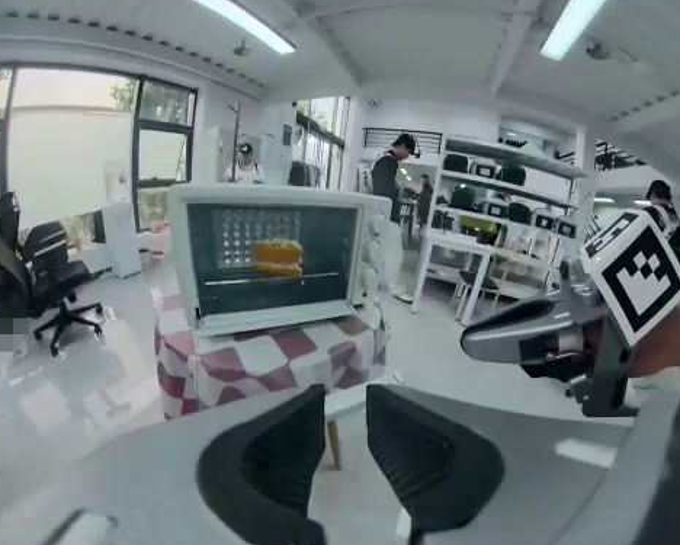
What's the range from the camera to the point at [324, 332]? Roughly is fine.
Around 44 centimetres.

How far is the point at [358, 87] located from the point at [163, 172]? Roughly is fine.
Just about 319 centimetres.

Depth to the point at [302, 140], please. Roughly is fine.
456 centimetres, roughly.

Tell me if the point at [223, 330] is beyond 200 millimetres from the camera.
yes

